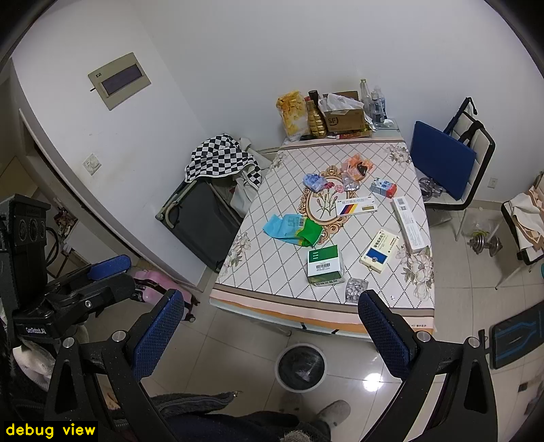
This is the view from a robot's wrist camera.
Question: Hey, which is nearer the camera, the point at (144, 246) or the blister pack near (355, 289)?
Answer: The blister pack near (355, 289)

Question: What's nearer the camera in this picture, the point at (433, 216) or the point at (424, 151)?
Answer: The point at (424, 151)

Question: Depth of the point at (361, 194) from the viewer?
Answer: 70 cm

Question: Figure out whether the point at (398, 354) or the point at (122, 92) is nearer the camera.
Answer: The point at (398, 354)

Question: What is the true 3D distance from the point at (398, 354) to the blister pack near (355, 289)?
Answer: 48 cm

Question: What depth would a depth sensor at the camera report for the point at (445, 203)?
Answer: 83 cm

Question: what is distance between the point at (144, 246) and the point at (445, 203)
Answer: 179 cm

